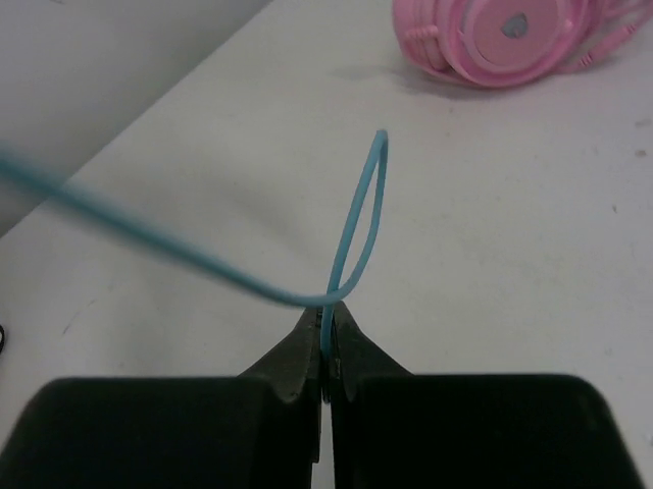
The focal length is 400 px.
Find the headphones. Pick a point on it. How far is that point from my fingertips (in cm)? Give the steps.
Where the fingertips would meet: at (326, 310), depth ≈ 14.9 cm
Headphones: at (474, 43), depth ≈ 28.6 cm
Ahead = object depth - fingertip depth = 28.6 - 14.9 = 13.7 cm
Right of the fingertips ≈ 10.5 cm
Down from the fingertips ≈ -17.0 cm
Distance = √(ahead² + right² + down²) = √(13.7² + 10.5² + (-17.0)²) = 24.2 cm
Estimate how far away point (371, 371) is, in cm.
8.1
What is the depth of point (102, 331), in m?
0.347
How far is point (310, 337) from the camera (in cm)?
10.4
